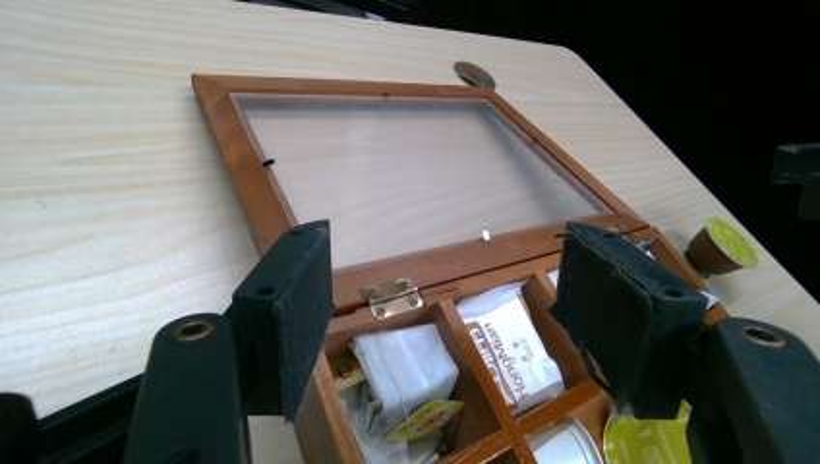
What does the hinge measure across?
Around 1.5 cm
